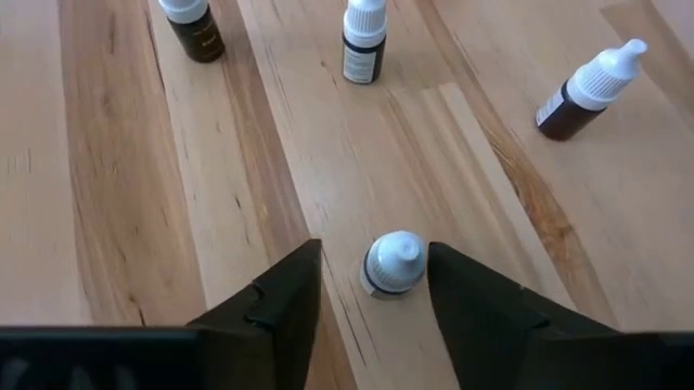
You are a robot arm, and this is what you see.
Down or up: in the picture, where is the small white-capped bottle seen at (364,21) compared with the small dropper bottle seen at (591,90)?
up
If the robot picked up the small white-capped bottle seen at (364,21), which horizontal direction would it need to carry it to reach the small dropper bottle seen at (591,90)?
right
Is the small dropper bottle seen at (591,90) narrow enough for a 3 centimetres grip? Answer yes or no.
yes
